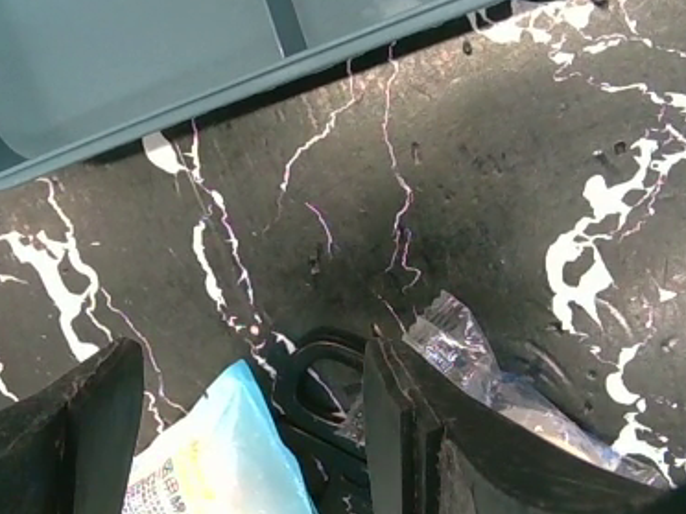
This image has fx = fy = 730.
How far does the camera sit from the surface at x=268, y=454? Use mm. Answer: 198 mm
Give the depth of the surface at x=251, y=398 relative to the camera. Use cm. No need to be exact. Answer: 20 cm
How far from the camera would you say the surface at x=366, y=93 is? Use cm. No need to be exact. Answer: 20 cm
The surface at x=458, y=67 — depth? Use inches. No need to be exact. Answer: 8 in
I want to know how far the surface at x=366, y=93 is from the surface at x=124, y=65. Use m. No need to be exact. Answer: 0.07 m
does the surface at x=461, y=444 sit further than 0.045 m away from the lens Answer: yep
